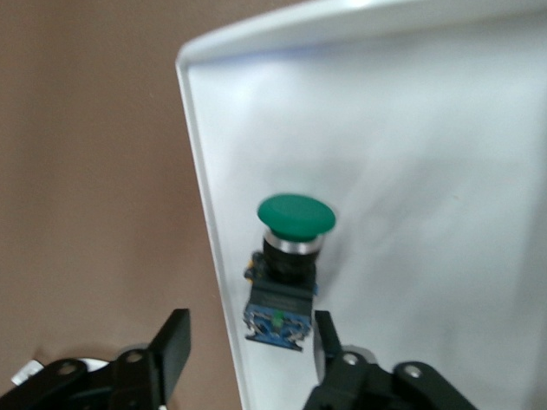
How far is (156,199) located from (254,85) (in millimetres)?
125

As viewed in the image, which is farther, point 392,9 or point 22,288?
point 22,288

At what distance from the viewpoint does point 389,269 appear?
0.881 feet

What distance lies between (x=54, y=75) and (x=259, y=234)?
0.20 meters

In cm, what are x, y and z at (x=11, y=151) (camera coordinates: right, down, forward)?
(-22.3, -4.6, 28.5)

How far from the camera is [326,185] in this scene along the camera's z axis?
0.840ft

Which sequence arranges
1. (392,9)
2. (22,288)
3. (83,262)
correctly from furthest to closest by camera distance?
(22,288) → (83,262) → (392,9)

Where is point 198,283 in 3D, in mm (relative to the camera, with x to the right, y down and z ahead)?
(-67, 71, 303)

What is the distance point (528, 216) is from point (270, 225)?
0.616 ft

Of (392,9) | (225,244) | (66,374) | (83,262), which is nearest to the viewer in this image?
(66,374)

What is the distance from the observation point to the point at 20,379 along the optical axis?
369 mm

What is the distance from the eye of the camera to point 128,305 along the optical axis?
12.72 inches

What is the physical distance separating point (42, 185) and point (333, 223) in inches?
9.93

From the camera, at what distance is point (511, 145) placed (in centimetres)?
22.6

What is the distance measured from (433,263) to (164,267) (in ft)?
0.75

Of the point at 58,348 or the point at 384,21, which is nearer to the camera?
the point at 384,21

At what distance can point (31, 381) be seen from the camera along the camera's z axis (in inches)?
4.03

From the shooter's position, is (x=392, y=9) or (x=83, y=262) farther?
(x=83, y=262)

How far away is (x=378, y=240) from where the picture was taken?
263 millimetres

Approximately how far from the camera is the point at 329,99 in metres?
0.24

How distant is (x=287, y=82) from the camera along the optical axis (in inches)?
9.32

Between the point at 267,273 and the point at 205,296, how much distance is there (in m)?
0.10

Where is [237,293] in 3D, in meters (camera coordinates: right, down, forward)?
(-0.032, 0.079, 0.300)
